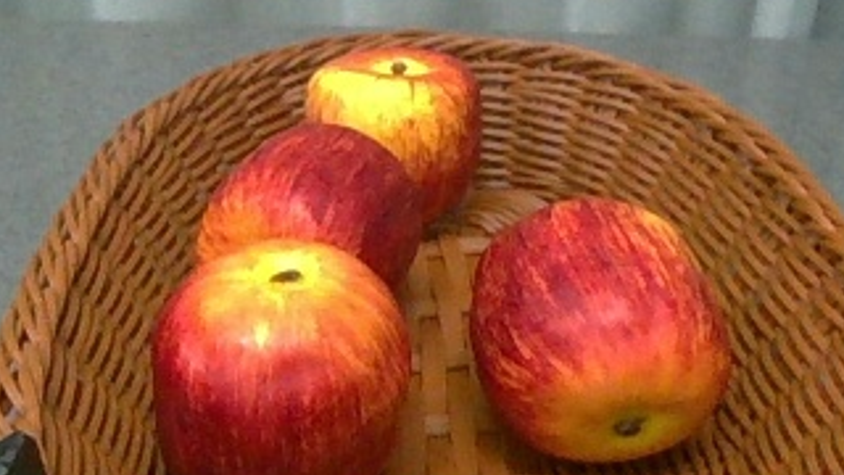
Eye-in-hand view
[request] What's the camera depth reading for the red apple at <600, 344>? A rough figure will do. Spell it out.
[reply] Eleven inches
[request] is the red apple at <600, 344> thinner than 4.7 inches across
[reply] Yep
